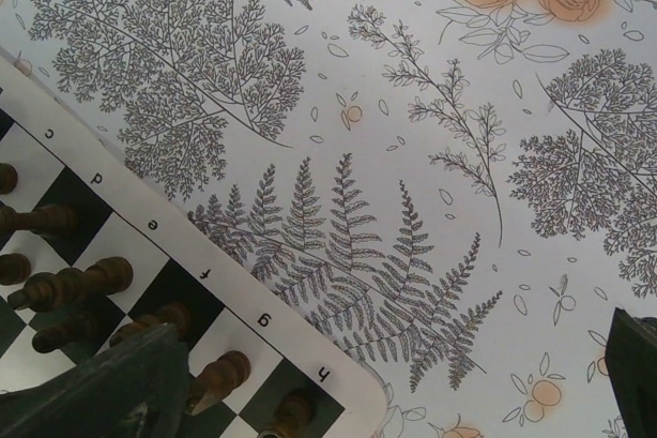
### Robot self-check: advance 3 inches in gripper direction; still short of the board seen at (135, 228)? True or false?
True.

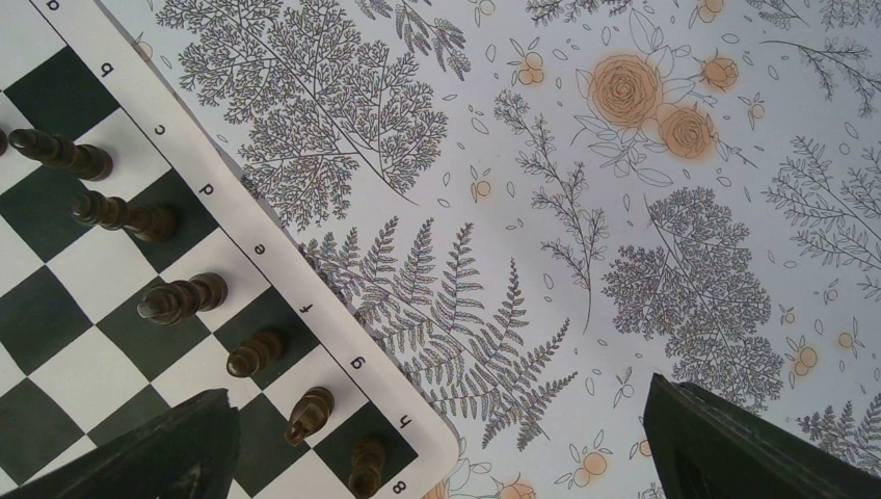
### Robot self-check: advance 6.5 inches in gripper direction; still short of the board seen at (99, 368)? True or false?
False.

